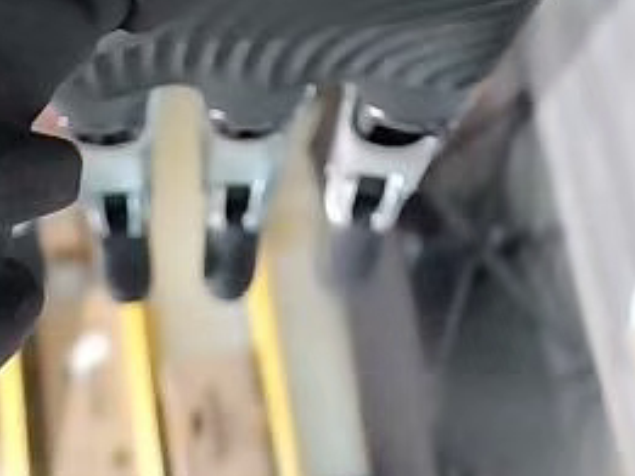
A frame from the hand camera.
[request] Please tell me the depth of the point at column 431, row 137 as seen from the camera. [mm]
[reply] About 155 millimeters.
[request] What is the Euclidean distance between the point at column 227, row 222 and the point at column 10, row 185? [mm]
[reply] approx 118 millimeters
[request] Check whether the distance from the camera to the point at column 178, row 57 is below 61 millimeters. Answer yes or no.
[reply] No
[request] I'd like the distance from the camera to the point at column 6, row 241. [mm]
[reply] Close to 76 millimeters.
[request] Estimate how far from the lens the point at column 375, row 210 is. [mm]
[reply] I'd estimate 197 millimeters.
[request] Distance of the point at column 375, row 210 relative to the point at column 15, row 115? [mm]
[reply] The distance is about 142 millimeters.
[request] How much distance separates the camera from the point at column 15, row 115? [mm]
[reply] Estimated at 61 millimeters.
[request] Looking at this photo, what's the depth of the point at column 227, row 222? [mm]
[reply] Roughly 178 millimeters.
